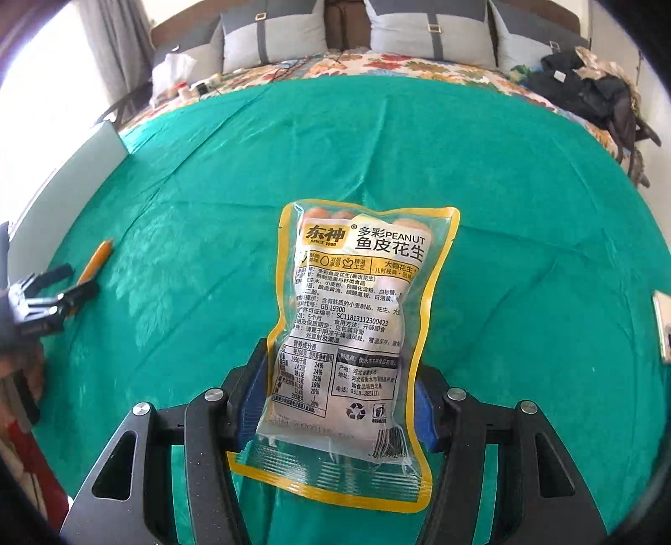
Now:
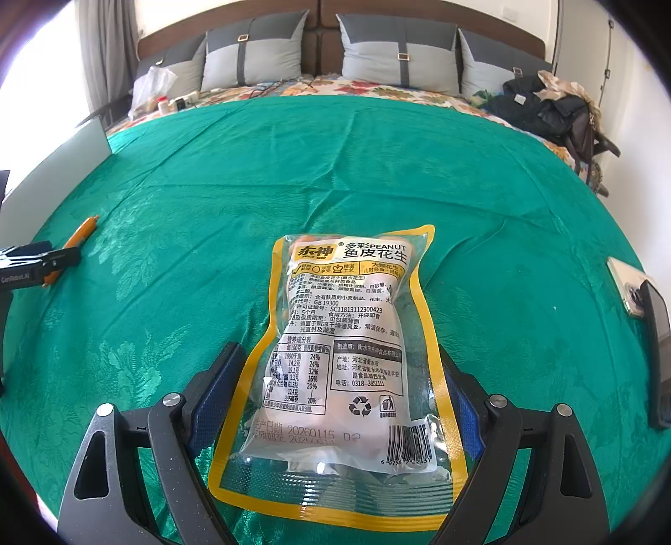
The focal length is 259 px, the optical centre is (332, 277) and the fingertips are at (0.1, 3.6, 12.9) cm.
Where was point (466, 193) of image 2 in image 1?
[516, 214]
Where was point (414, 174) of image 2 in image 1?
[458, 186]
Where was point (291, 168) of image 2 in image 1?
[315, 181]
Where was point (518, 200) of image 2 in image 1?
[572, 221]
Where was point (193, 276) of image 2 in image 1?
[209, 329]
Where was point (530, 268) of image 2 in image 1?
[578, 319]
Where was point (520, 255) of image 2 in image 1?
[570, 302]
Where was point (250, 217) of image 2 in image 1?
[267, 253]
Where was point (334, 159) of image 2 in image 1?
[365, 167]
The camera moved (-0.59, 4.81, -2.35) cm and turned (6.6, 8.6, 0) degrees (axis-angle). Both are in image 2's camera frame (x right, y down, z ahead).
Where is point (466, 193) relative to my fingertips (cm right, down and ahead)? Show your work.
In image 1: (516, 214)
Lens distortion: large, but it mostly cancels out here
Without the rotation = (516, 214) rotated by (-6.6, -8.6, 0) degrees = (460, 249)
Parallax in y = 249 − 193 = 56 px
Pixels from centre = 249 − 277 = -28 px
Depth = (focal length × move down − pixels from centre × move ahead) / parallax = (259 × 4.81 − (-28) × (-2.35)) / 56 = (1245.79 − 65.8) / 56 = 1179.99 / 56 = 21.1 cm
Right of the camera ≈ 12.6 cm
Down from the camera ≈ -8.0 cm
From the fingertips = (right, down, depth) − fingertips = (12.6, -8.0, 21.1) − (0.1, 3.6, 12.9) = (12.5, -11.6, 8.2) cm
Between the fingers? no
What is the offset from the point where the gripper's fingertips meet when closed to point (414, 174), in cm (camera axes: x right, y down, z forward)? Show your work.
In image 1: (458, 186)
Lens distortion: large, but it mostly cancels out here
Without the rotation = (458, 186) rotated by (-6.6, -8.6, 0) degrees = (410, 223)
Parallax in y = 223 − 174 = 49 px
Pixels from centre = 223 − 277 = -54 px
Depth = (focal length × move down − pixels from centre × move ahead) / parallax = (259 × 4.81 − (-54) × (-2.35)) / 49 = (1245.79 − 126.9) / 49 = 1118.89 / 49 = 22.8 cm
Right of the camera ≈ 8.1 cm
Down from the camera ≈ -10.1 cm
From the fingertips = (right, down, depth) − fingertips = (8.1, -10.1, 22.8) − (0.1, 3.6, 12.9) = (8.0, -13.7, 9.9) cm
Between the fingers? no
